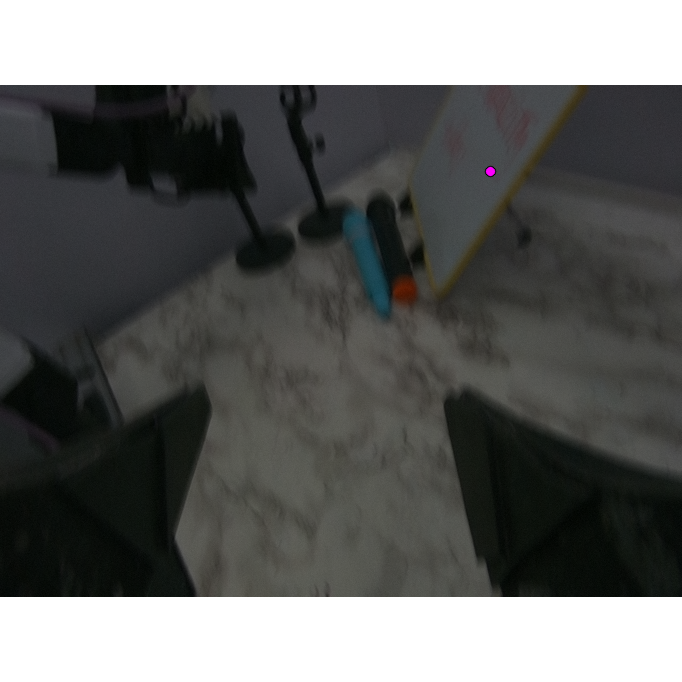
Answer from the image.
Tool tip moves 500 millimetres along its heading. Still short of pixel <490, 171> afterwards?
No.
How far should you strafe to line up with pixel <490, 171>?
169 millimetres right or so.
